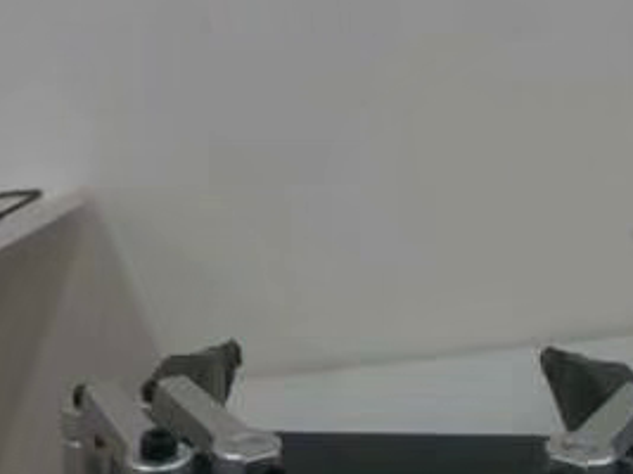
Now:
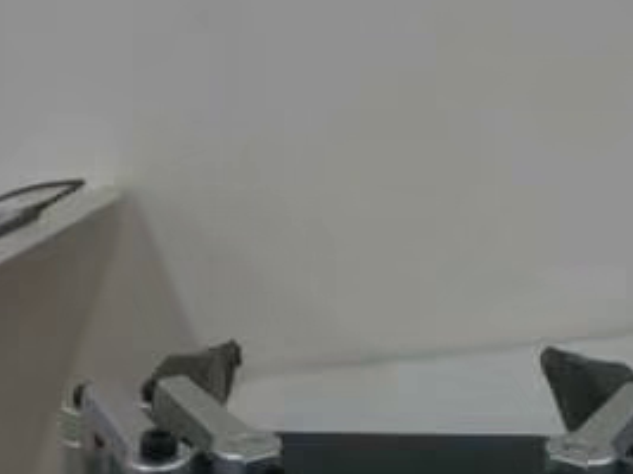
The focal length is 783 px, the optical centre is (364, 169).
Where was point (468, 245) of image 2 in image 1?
[421, 254]
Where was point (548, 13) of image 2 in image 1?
[499, 28]
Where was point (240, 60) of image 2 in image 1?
[198, 72]
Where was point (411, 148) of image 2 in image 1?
[365, 159]
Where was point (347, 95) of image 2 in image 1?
[303, 107]
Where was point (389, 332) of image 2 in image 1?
[345, 339]
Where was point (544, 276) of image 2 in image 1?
[494, 284]
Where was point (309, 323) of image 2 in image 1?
[266, 330]
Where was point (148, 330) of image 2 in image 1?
[107, 337]
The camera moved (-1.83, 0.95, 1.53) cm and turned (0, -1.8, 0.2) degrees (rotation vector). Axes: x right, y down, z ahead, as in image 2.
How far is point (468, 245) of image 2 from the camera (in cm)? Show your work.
Match in image 1: (421, 254)
Lens distortion: small
With the camera's turn undone = (421, 254) rotated by (0, 1.8, -0.2) degrees = (446, 254)
Shift in x = 446 - 468 = -22 px
Pixels from centre = 446 - 364 = 82 px
Depth = (focal length * move right - pixels from centre * move ahead) / shift = (783 * (-1.83) - 82 * 1.53) / (-22) = (-1432.89 - 125.46) / (-22) = -1558.35 / (-22) = 70.8 cm
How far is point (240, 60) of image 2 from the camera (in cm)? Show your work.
Match in image 1: (198, 72)
Lens distortion: small
With the camera's turn undone = (198, 72) rotated by (0, 1.8, -0.2) degrees = (223, 73)
Shift in x = 223 - 240 = -17 px
Pixels from centre = 223 - 364 = -141 px
Depth = (focal length * move right - pixels from centre * move ahead) / shift = (783 * (-1.83) - (-141) * 1.53) / (-17) = (-1432.89 - (-215.73)) / (-17) = -1217.16 / (-17) = 71.6 cm
